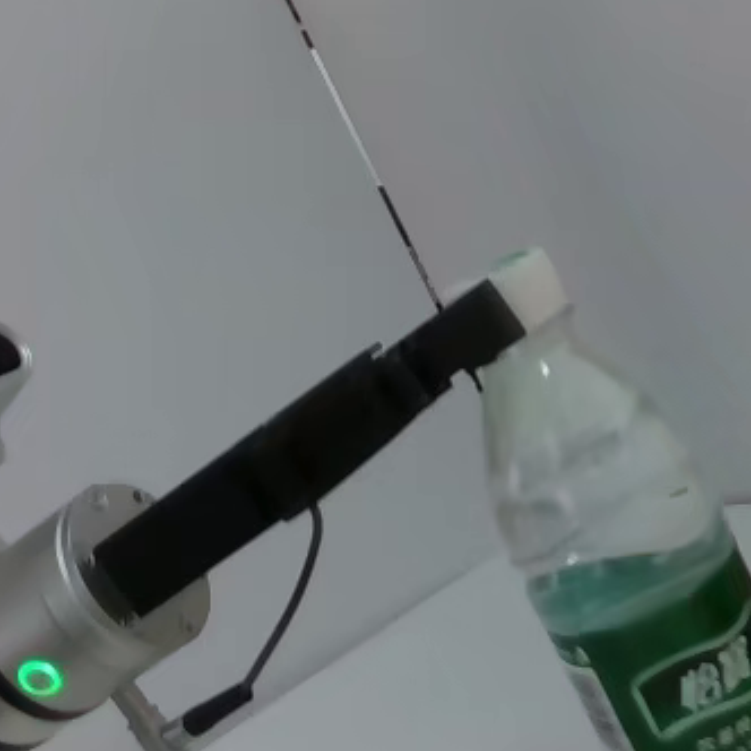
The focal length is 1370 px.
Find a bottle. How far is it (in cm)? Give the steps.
Position in the image: (614, 528)
Opposite edges: (536, 611), (724, 522)
Span in the image = sqrt((724 - 536)^2 + (611 - 522)^2) = 208 px
Physical span: about 5.9 cm
Depth = focal length * physical span / span in the image = 1370 * 5.9 / 208 = 38.9 cm
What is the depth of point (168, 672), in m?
0.881
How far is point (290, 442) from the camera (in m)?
0.374
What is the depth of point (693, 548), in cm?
37.2
